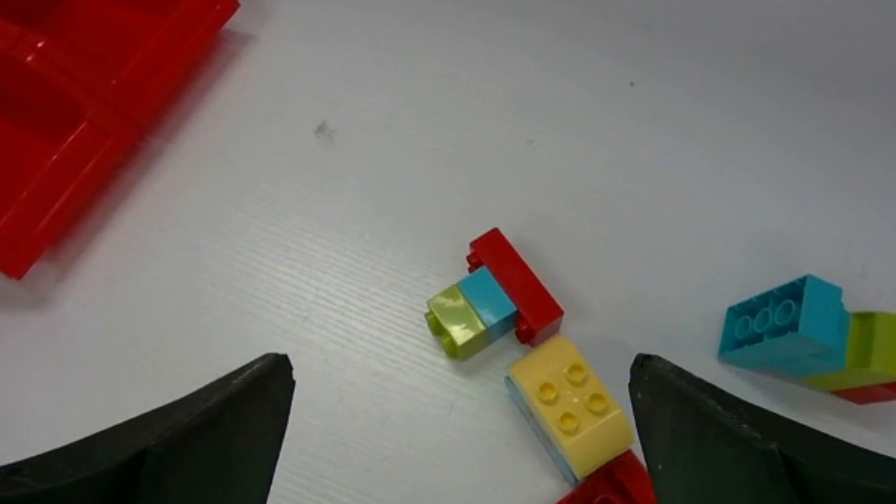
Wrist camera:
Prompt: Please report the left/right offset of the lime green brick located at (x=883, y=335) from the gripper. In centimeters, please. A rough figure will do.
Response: That's 20 cm right.

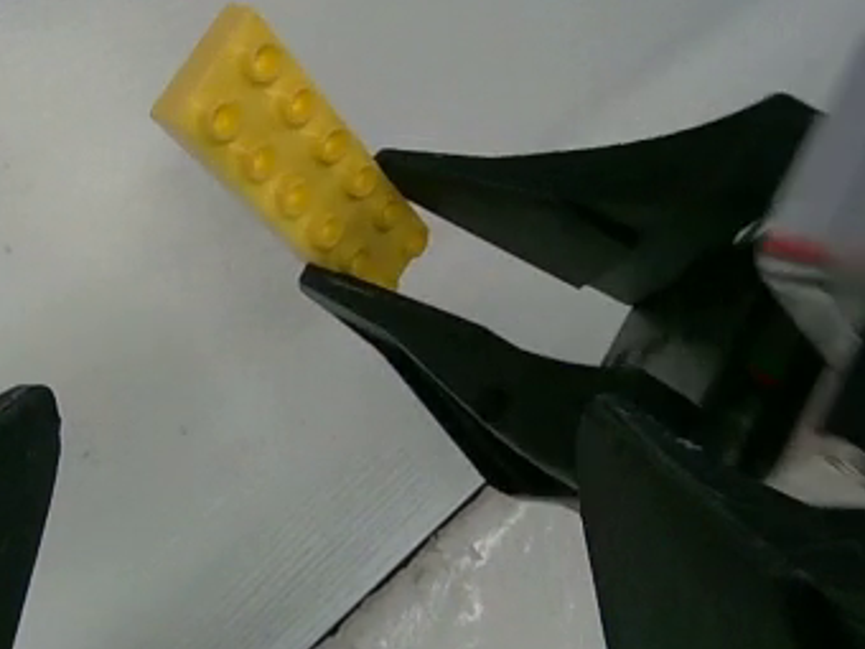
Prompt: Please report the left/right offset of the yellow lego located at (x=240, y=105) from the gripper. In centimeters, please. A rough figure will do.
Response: That's 2 cm left.

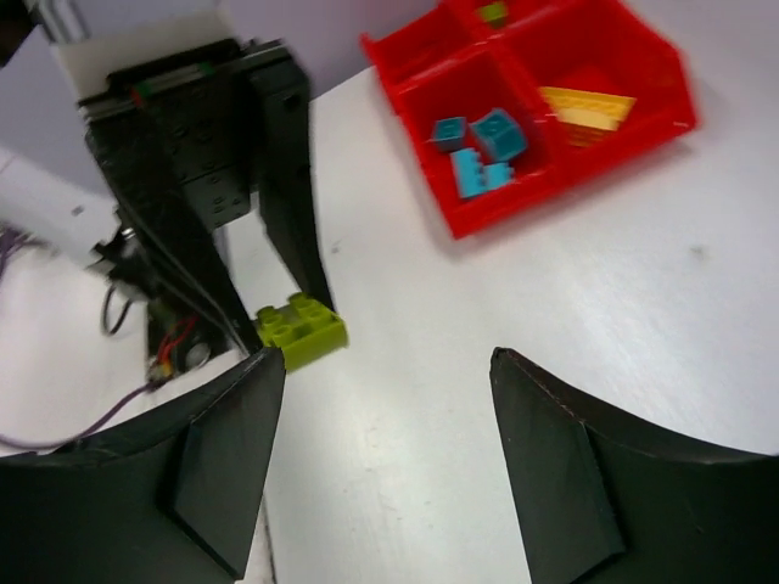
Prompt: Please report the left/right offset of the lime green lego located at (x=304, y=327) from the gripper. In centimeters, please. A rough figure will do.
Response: That's 3 cm left.

